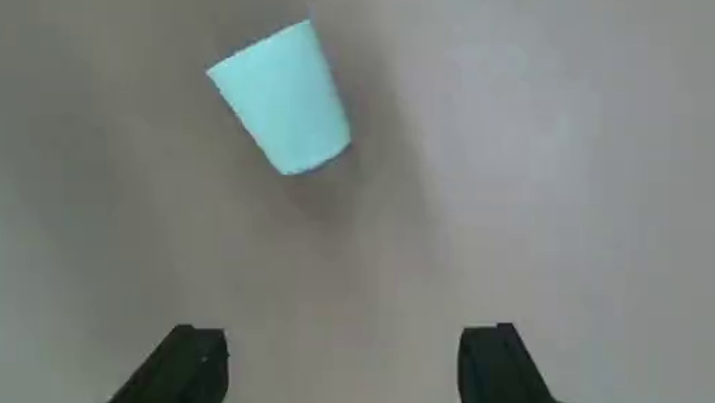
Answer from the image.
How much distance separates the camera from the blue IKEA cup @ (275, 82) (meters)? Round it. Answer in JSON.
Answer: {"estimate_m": 0.33}
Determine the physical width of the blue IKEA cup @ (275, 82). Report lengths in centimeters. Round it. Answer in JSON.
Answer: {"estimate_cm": 6}
